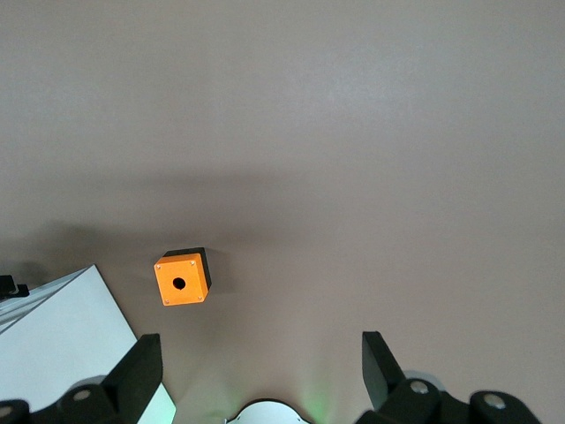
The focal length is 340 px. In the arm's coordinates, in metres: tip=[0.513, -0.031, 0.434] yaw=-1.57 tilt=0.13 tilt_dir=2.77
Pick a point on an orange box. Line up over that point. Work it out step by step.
Orange box: pixel (181, 271)
Spot straight below the gripper: (288, 186)
Gap right in the image ≈ -0.179 m
Gap up in the image ≈ -0.135 m
Image right, in the arm's axes = (cos(yaw), sin(yaw)) = (cos(-1.57), sin(-1.57)) = (0.001, -1.000)
Image up, in the arm's axes = (-sin(yaw), cos(yaw)) = (1.000, 0.001)
Move = gap right × image right + gap up × image up = -0.179 × (0.001, -1.000) + (-0.135) × (1.000, 0.001) = (-0.135, 0.179) m
Goal = tip + move = (0.513, -0.031) + (-0.135, 0.179) = (0.378, 0.148) m
Length of the move = √((-0.135)² + 0.179²) = 0.224 m
Lined up to begin with (within 0.02 m)? 0.224 ≥ 0.02, so no
